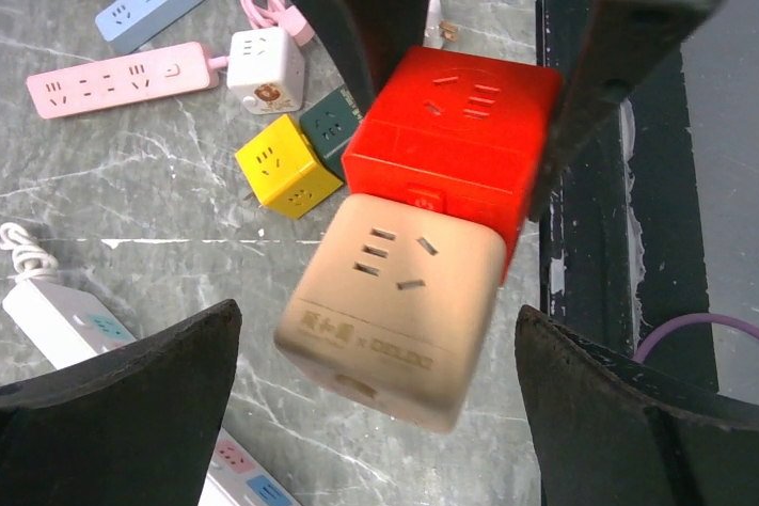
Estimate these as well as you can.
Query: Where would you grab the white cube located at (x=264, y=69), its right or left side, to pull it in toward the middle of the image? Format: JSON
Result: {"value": "right"}
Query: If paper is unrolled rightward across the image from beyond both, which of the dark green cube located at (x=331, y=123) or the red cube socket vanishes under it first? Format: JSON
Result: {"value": "the dark green cube"}
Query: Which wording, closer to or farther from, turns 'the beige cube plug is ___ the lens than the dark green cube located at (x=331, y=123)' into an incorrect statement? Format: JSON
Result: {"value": "farther from"}
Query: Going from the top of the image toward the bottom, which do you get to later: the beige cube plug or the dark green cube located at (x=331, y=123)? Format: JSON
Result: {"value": "the beige cube plug"}
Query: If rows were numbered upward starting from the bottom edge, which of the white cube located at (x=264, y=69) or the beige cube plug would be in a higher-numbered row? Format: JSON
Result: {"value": "the white cube"}
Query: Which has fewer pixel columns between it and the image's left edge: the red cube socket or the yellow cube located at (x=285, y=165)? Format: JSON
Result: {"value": "the yellow cube"}
